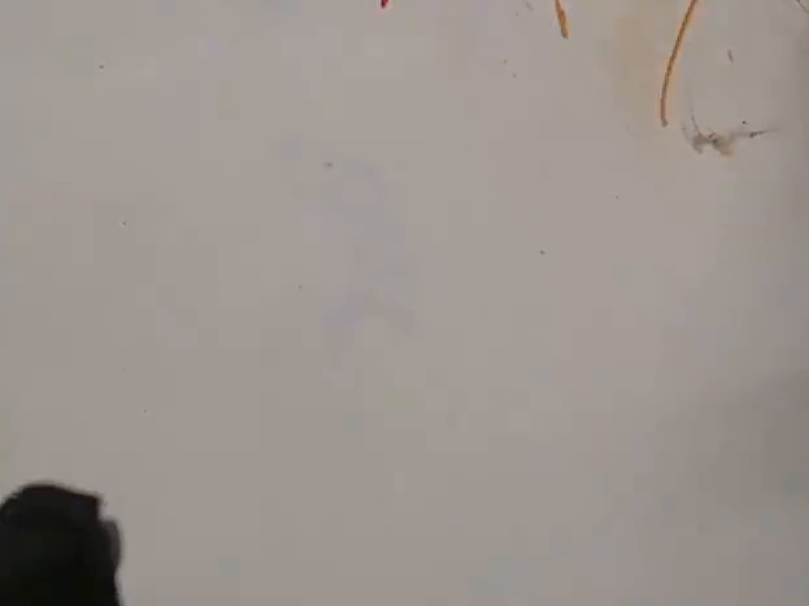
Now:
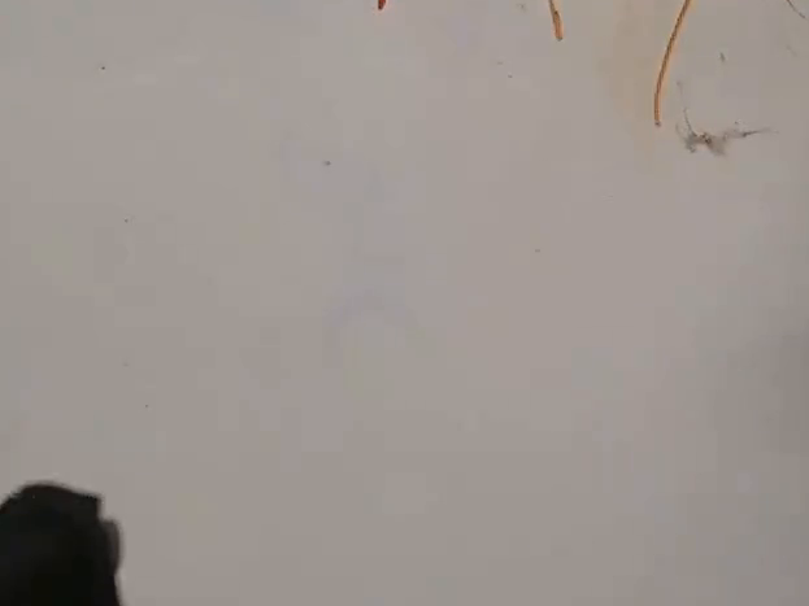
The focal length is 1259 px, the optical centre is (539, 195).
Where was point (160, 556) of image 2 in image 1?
[153, 554]
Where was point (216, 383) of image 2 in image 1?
[214, 383]
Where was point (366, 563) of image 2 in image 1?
[365, 564]
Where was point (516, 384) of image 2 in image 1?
[516, 384]
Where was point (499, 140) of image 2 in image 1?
[499, 139]
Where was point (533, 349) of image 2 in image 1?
[533, 349]
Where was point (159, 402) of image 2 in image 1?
[156, 402]
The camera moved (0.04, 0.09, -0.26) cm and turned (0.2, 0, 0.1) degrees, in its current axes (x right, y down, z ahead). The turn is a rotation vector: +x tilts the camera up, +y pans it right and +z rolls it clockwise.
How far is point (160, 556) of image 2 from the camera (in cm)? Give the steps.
In image 1: (153, 554)
Lens distortion: small
Without the rotation = (153, 554) rotated by (-0.2, 0, -0.1) degrees = (153, 559)
Shift in x = 153 − 160 = -7 px, too small to triangulate
Depth ≈ 36.6 cm
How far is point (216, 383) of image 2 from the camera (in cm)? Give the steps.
In image 1: (214, 383)
Lens distortion: small
Without the rotation = (214, 383) rotated by (-0.2, 0, -0.1) degrees = (214, 388)
Shift in y = 388 − 383 = 5 px, too small to triangulate
Depth ≈ 37.6 cm
